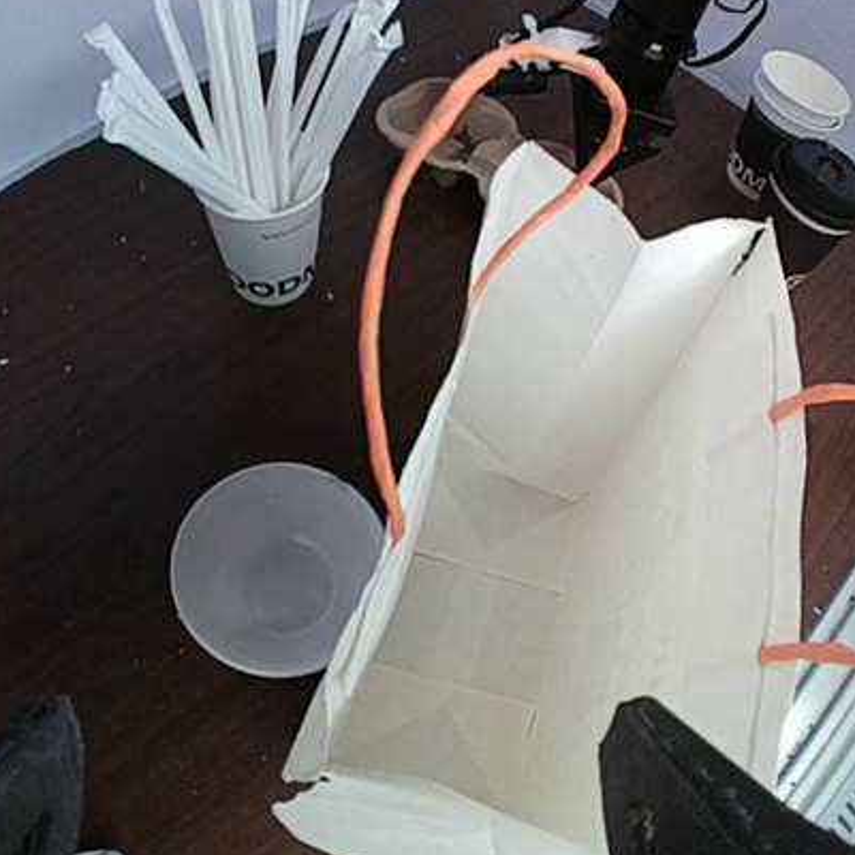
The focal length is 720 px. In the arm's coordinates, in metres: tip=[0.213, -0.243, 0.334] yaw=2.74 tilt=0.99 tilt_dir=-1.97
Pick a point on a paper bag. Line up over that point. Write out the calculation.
Paper bag: pixel (456, 768)
Going straight down, the gripper lands at: (338, 772)
Gap right in the image ≈ 0.067 m
Gap up in the image ≈ 0.001 m
Image right, in the arm's axes = (cos(yaw), sin(yaw)) = (cos(2.74), sin(2.74)) = (-0.920, 0.391)
Image up, in the arm's axes = (-sin(yaw), cos(yaw)) = (-0.391, -0.920)
Move = gap right * image right + gap up * image up = 0.067 * (-0.920, 0.391) + 0.001 * (-0.391, -0.920) = (-0.062, 0.025) m
Target = tip + move = (0.213, -0.243) + (-0.062, 0.025) = (0.151, -0.218) m
Distance to move = sqrt((-0.062)^2 + 0.025^2) = 0.067 m
Lined up before the move (within 0.02 m)? 0.067 >= 0.02, so no
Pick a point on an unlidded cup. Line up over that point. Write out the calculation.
Unlidded cup: pixel (266, 253)
Going straight down, the gripper lands at: (338, 772)
Gap right in the image ≈ -0.049 m
Gap up in the image ≈ 0.310 m
Image right, in the arm's axes = (cos(yaw), sin(yaw)) = (cos(2.74), sin(2.74)) = (-0.920, 0.391)
Image up, in the arm's axes = (-sin(yaw), cos(yaw)) = (-0.391, -0.920)
Move = gap right * image right + gap up * image up = -0.049 * (-0.920, 0.391) + 0.310 * (-0.391, -0.920) = (-0.076, -0.304) m
Target = tip + move = (0.213, -0.243) + (-0.076, -0.304) = (0.137, -0.547) m
Distance to move = sqrt((-0.076)^2 + (-0.304)^2) = 0.313 m
Lined up before the move (within 0.02 m)? 0.313 >= 0.02, so no
